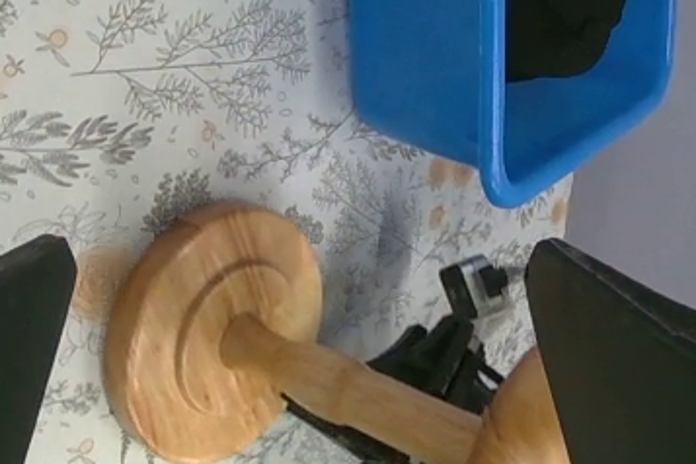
Which vertical edge of the picture, left or right, is furthest from the round wooden disc?
right
Would it be wrong to say the round wooden disc is in the left half of the picture?
no
If I flick the wooden stand at (217,314) sideways toward whichever left-or-right border of the image is farthest, does it go right or left?
right
